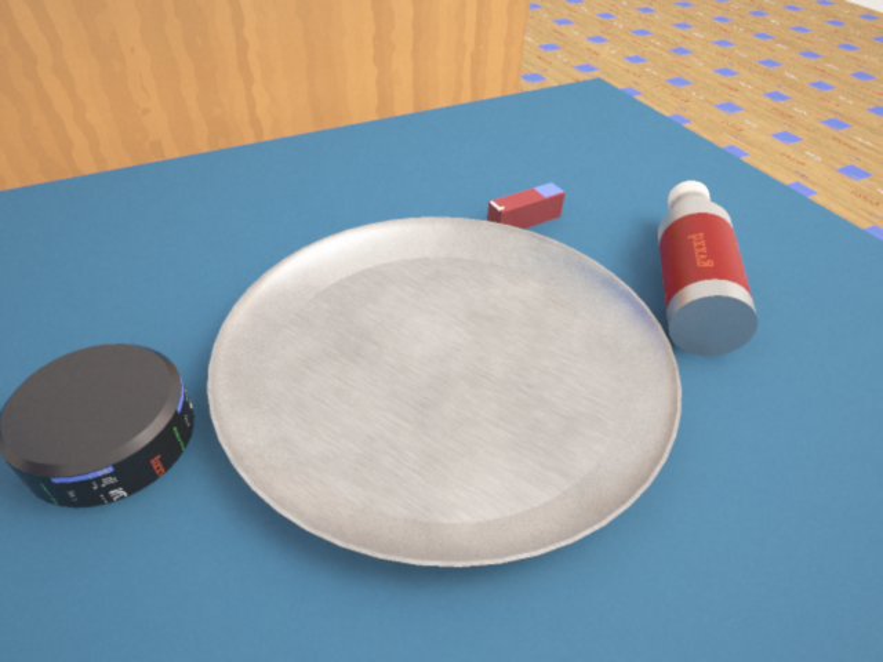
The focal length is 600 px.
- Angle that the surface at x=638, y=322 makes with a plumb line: 57 degrees
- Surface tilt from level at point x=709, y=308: 90 degrees
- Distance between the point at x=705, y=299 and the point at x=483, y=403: 14.5 cm
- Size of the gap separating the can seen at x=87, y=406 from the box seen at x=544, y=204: 25.4 cm
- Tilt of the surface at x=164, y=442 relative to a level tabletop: 90 degrees
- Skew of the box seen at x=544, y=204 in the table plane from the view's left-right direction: 31 degrees
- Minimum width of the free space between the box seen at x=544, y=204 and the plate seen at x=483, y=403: 1.1 cm
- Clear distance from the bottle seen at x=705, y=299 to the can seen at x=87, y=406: 28.4 cm
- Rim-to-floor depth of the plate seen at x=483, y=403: 1.6 cm
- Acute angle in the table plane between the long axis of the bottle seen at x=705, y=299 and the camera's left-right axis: 79 degrees
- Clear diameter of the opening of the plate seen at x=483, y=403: 26.5 cm
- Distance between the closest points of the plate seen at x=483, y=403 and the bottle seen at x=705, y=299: 0.5 cm
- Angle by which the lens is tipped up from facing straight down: 46 degrees
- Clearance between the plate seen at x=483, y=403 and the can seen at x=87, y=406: 1.1 cm
